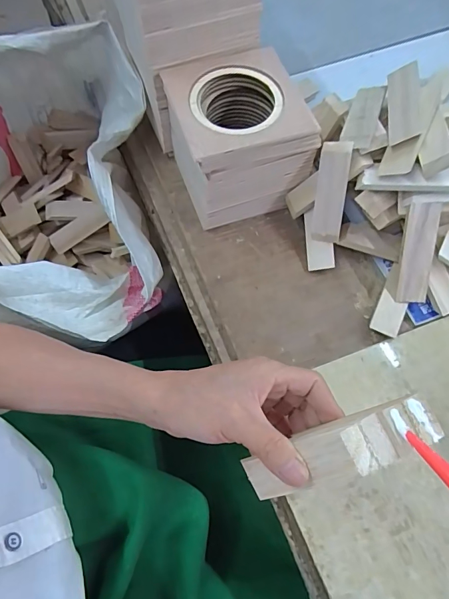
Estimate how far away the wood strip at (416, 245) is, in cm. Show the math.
Edges: (425, 202), (409, 302)
Real size ≈ 10.5 cm
Size in pixels = √((425 - 409)² + (302 - 202)²) = 101 px
Focal length ≈ 400 px
Distance from the camera = focal length · real size / size in pixels = 400 · 10.5 / 101 = 41.6 cm
